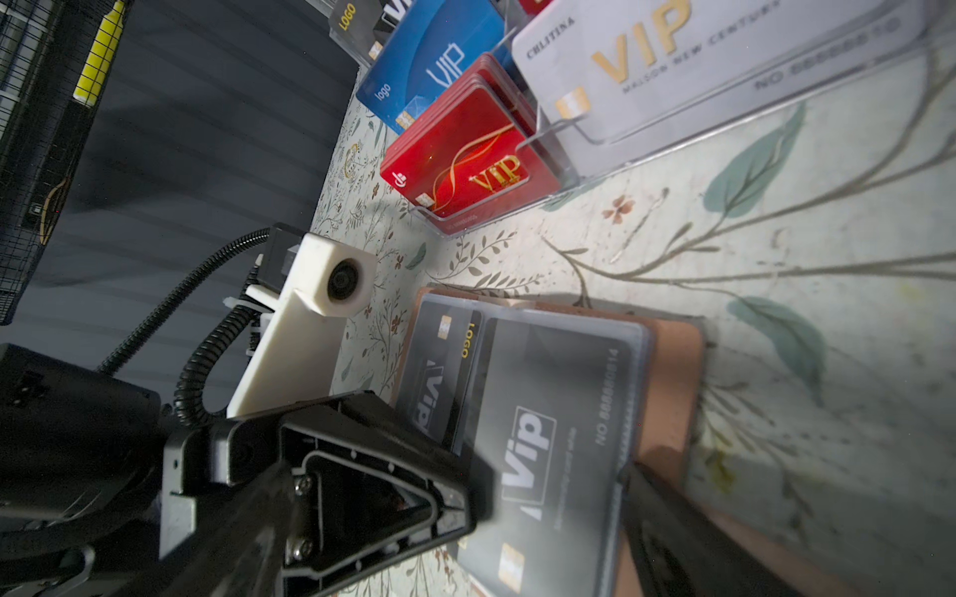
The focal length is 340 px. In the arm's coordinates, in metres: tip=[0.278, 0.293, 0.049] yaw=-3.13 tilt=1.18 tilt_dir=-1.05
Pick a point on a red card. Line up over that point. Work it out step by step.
Red card: at (466, 170)
Where the gripper would land: (533, 480)
Offset right in the picture ≈ -0.006 m
Offset up in the picture ≈ 0.124 m
Picture right, in the arm's axes = (cos(yaw), sin(yaw)) = (cos(-3.13), sin(-3.13)) = (-1.000, -0.012)
Picture up, in the arm's axes = (-sin(yaw), cos(yaw)) = (0.012, -1.000)
Move = offset right × picture right + offset up × picture up = -0.006 × (-1.000, -0.012) + 0.124 × (0.012, -1.000) = (0.007, -0.124) m
New position = tip + move = (0.278, 0.293) + (0.007, -0.124) = (0.285, 0.169) m
Length of the move = √(0.007² + (-0.124)²) = 0.124 m
Lined up before the move (within 0.02 m)? 0.124 ≥ 0.02, so no
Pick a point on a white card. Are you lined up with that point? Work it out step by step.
White card: at (672, 62)
Where the gripper would land: (533, 480)
Offset right in the picture ≈ 0.079 m
Offset up in the picture ≈ 0.103 m
Picture right, in the arm's axes = (cos(yaw), sin(yaw)) = (cos(-3.13), sin(-3.13)) = (-1.000, -0.012)
Picture up, in the arm's axes = (-sin(yaw), cos(yaw)) = (0.012, -1.000)
Move = offset right × picture right + offset up × picture up = 0.079 × (-1.000, -0.012) + 0.103 × (0.012, -1.000) = (-0.078, -0.104) m
New position = tip + move = (0.278, 0.293) + (-0.078, -0.104) = (0.200, 0.189) m
Length of the move = √((-0.078)² + (-0.104)²) = 0.130 m
Lined up (within 0.02 m)? 0.130 ≥ 0.02, so no
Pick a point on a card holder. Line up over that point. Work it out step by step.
Card holder: at (672, 372)
Where the gripper would land: (533, 480)
Offset right in the picture ≈ 0.050 m
Offset up in the picture ≈ 0.025 m
Picture right, in the arm's axes = (cos(yaw), sin(yaw)) = (cos(-3.13), sin(-3.13)) = (-1.000, -0.012)
Picture up, in the arm's axes = (-sin(yaw), cos(yaw)) = (0.012, -1.000)
Move = offset right × picture right + offset up × picture up = 0.050 × (-1.000, -0.012) + 0.025 × (0.012, -1.000) = (-0.050, -0.026) m
New position = tip + move = (0.278, 0.293) + (-0.050, -0.026) = (0.228, 0.267) m
Length of the move = √((-0.050)² + (-0.026)²) = 0.056 m
Lined up before the move (within 0.02 m)? 0.056 ≥ 0.02, so no
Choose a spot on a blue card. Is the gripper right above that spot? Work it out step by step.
Blue card: at (429, 67)
Where the gripper would land: (533, 480)
Offset right in the picture ≈ 0.002 m
Offset up in the picture ≈ 0.161 m
Picture right, in the arm's axes = (cos(yaw), sin(yaw)) = (cos(-3.13), sin(-3.13)) = (-1.000, -0.012)
Picture up, in the arm's axes = (-sin(yaw), cos(yaw)) = (0.012, -1.000)
Move = offset right × picture right + offset up × picture up = 0.002 × (-1.000, -0.012) + 0.161 × (0.012, -1.000) = (0.000, -0.161) m
New position = tip + move = (0.278, 0.293) + (0.000, -0.161) = (0.278, 0.132) m
Length of the move = √(0.000² + (-0.161)²) = 0.161 m
Lined up (within 0.02 m)? 0.161 ≥ 0.02, so no
